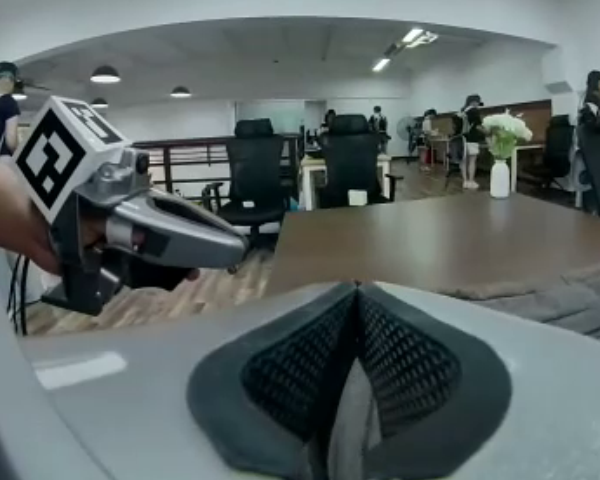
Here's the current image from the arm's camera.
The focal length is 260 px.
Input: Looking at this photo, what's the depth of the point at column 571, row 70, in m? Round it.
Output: It's about 1.63 m away.
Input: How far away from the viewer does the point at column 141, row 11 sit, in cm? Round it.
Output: Around 167 cm.
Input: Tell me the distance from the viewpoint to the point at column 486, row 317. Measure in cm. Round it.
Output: Maybe 7 cm.
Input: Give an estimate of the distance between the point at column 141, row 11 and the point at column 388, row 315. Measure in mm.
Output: Around 2937 mm, point to point.
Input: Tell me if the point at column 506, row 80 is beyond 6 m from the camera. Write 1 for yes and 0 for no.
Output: 0
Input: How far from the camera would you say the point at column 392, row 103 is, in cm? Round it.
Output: Around 372 cm.
